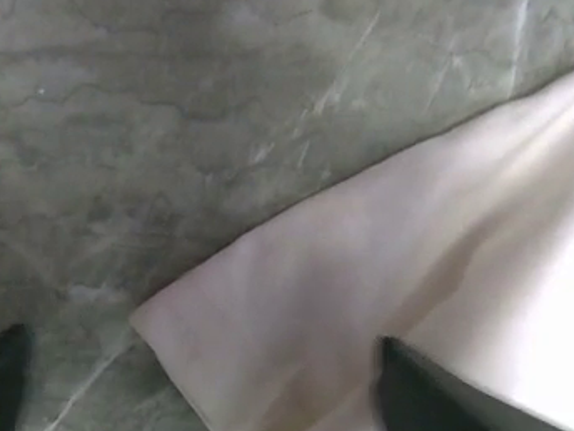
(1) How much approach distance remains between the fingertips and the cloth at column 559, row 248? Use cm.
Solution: 3.2
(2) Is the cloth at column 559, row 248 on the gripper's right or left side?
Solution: right
